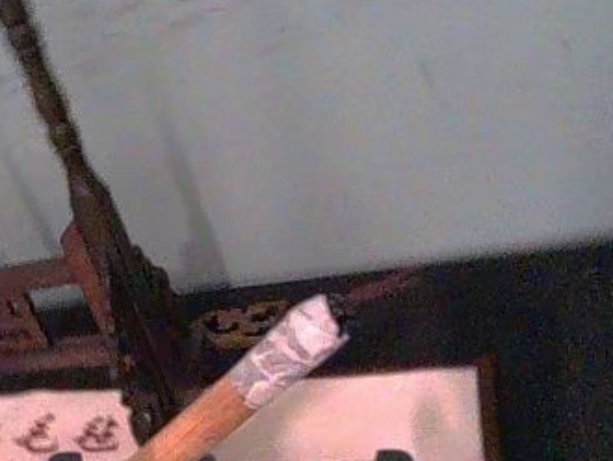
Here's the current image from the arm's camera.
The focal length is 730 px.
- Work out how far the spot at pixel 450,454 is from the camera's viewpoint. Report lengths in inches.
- Roughly 12.3 in.
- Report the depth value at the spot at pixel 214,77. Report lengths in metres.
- Roughly 0.393 m.
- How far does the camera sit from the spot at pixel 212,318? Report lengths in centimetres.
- Roughly 43.1 cm.
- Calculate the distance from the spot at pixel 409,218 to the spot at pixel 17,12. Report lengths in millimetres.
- Roughly 249 mm.
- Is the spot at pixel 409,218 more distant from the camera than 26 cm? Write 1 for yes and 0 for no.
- 1
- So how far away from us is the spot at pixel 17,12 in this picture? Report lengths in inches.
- Roughly 10.0 in.
